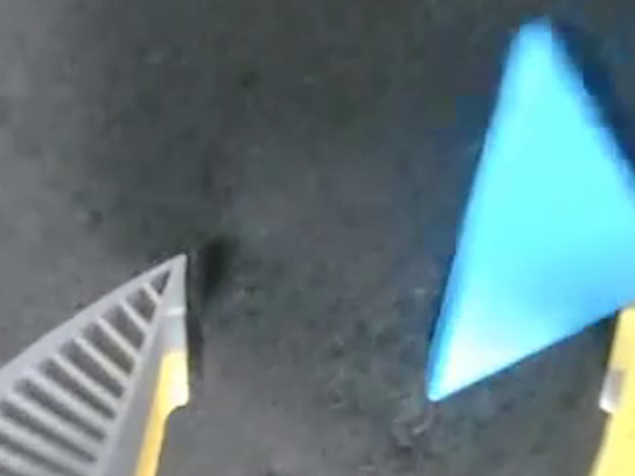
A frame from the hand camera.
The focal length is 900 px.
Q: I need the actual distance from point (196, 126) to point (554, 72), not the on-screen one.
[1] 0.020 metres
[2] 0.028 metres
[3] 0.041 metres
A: 3
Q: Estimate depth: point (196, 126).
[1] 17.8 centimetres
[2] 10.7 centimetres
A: 2
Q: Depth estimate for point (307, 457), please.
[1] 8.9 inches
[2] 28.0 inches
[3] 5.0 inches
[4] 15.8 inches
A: 3
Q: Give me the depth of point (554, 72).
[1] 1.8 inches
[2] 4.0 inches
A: 2
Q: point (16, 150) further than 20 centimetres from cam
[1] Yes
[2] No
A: 2
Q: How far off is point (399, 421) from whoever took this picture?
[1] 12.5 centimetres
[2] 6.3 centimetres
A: 1
